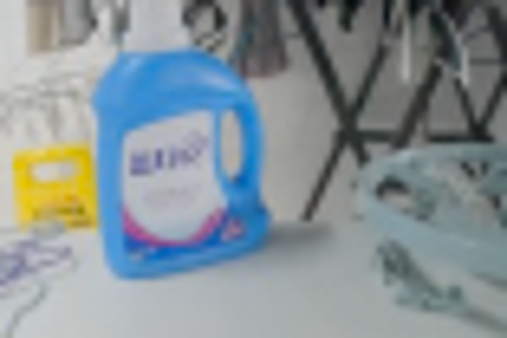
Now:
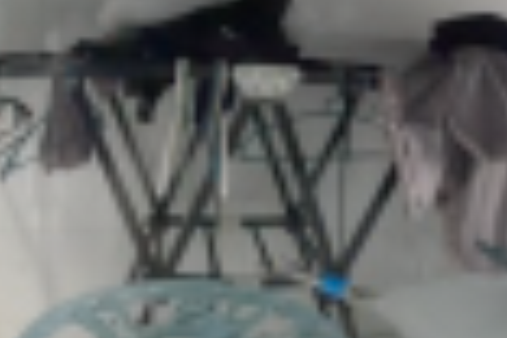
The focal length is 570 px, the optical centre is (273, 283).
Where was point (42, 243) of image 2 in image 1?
hidden
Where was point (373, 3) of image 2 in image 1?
out of view
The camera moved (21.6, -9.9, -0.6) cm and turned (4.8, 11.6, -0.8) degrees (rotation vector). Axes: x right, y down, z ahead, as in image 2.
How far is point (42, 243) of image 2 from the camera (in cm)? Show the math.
Match in image 1: hidden, so can't triangulate
Depth by eye ~ 161.9 cm
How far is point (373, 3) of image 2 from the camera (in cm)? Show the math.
Match in image 1: out of view, so can't triangulate
Depth by eye ~ 150.7 cm
